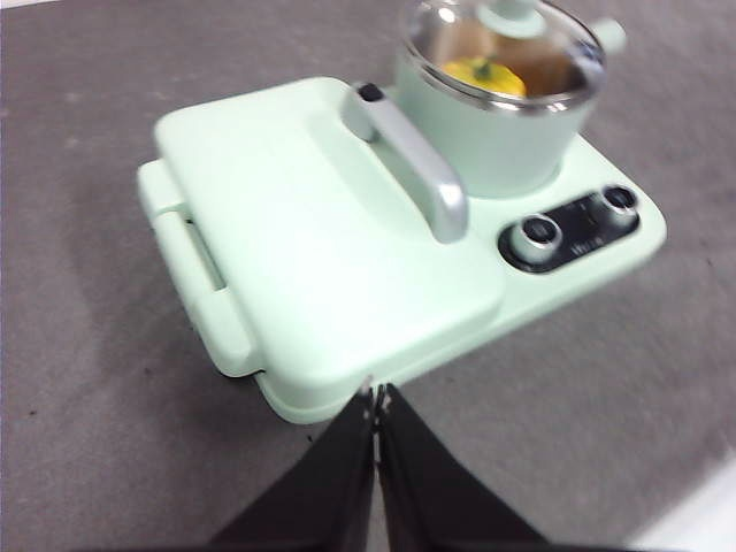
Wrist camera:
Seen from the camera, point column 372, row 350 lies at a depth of 296 millimeters.
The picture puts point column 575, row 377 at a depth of 397 millimeters.
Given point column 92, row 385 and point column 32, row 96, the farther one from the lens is point column 32, row 96.
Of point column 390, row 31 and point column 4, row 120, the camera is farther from point column 390, row 31.
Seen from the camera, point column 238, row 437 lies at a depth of 348 millimeters.
